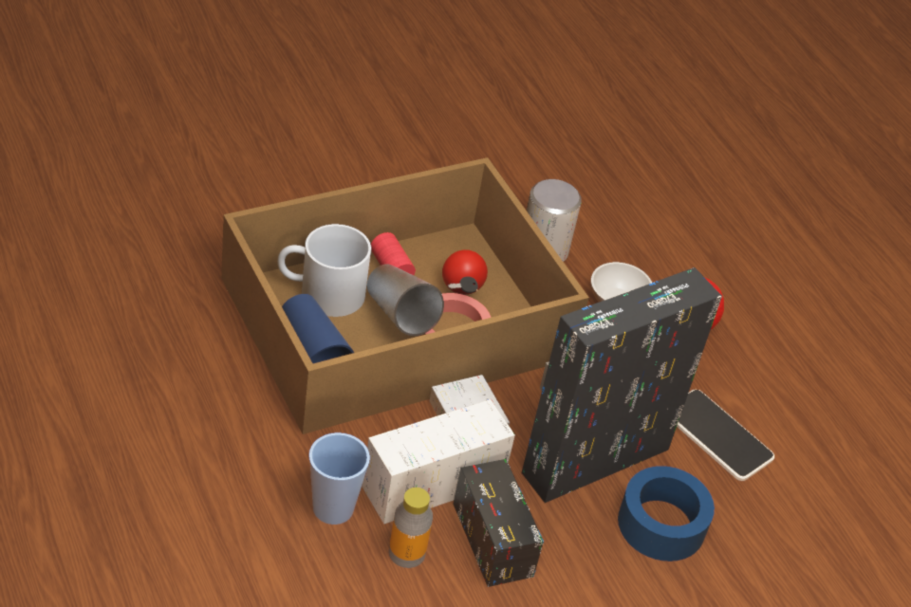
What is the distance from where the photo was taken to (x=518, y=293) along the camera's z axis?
2.25 m

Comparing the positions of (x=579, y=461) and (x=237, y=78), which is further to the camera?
(x=237, y=78)

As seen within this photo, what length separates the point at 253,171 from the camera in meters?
2.36

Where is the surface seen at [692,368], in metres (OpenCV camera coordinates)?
(0.294, 0.081, 1.957)

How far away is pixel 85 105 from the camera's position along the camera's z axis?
242.2 cm

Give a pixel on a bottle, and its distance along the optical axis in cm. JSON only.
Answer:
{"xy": [411, 529], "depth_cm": 183.8}

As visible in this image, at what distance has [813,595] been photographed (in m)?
1.94

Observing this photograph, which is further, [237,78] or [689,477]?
[237,78]

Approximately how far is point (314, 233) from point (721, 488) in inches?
25.26

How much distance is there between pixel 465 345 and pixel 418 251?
0.28 m

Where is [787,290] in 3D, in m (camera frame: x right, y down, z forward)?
(0.489, -0.019, 2.328)

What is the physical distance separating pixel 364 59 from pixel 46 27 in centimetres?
51.4

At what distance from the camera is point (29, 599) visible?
1792 mm

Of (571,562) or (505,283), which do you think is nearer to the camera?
(571,562)

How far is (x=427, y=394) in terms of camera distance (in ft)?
6.81

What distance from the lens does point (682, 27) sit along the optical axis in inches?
109.62

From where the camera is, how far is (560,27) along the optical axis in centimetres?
273.6

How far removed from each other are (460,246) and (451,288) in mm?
115
